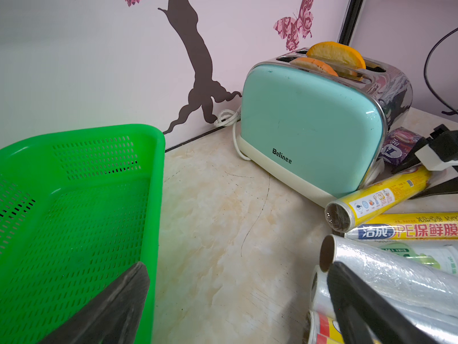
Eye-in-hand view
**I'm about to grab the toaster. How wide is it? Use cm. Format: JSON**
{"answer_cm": 23.4}

